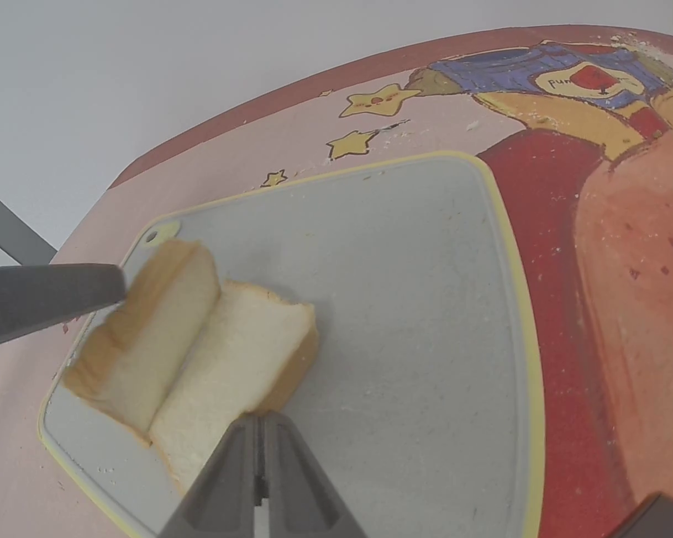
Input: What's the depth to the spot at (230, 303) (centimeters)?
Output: It's roughly 11.0 cm from the lens.
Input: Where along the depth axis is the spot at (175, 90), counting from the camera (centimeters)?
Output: Estimated at 36.1 cm.
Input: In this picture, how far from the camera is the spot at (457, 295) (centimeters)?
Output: Its depth is about 10.0 cm.
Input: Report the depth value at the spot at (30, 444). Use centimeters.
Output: I'd say 10.5 cm.
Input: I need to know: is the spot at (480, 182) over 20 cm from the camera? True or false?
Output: false
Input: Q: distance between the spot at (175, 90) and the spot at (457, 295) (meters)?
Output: Around 0.485 m.
